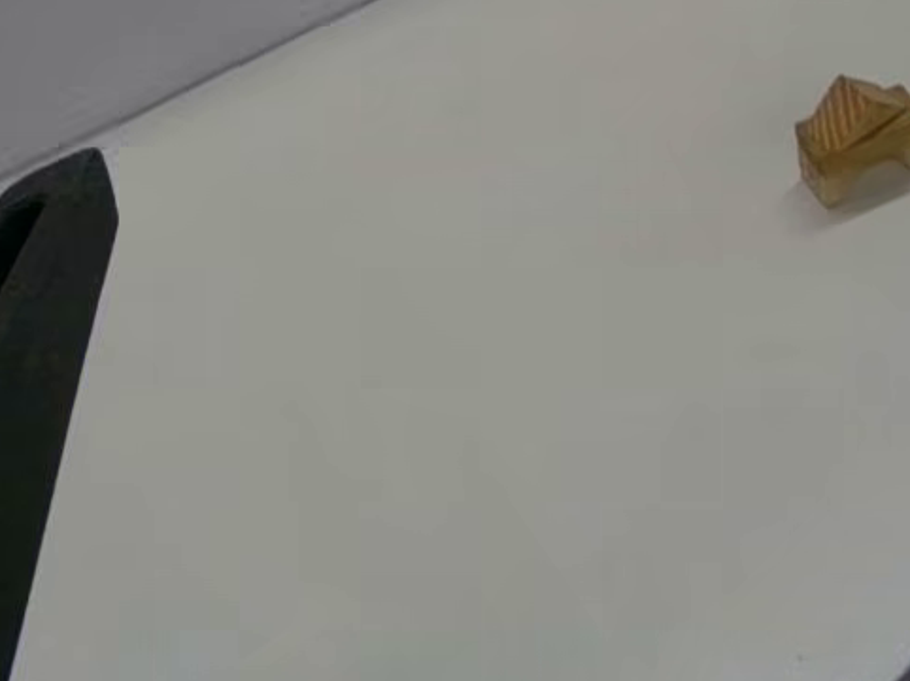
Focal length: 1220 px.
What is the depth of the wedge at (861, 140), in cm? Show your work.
Actual span: about 5.4 cm
Edge pixels: (834, 80), (877, 175)
Span in the image = sqrt((877 - 834)^2 + (175 - 80)^2) = 104 px
Distance from the camera = focal length * actual span / span in the image = 1220 * 5.4 / 104 = 63.3 cm
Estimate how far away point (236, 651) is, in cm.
58.5
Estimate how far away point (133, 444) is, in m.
0.687
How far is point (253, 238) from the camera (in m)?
0.770
